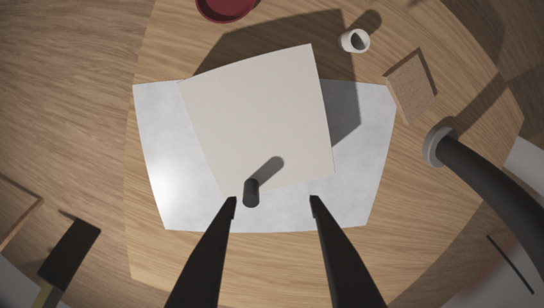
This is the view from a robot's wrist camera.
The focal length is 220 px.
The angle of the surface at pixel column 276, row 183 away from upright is 90 deg.
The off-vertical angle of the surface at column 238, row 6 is 89 deg.
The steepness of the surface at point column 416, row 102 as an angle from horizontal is 0 deg.
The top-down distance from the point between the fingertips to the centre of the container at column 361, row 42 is 16 cm.
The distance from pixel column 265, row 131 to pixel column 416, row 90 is 25 cm.
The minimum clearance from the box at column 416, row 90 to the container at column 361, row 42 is 6 cm.
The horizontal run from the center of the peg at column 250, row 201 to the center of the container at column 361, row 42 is 23 cm.
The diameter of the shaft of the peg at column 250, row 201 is 2 cm.
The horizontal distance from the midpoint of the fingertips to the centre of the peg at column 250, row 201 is 7 cm.
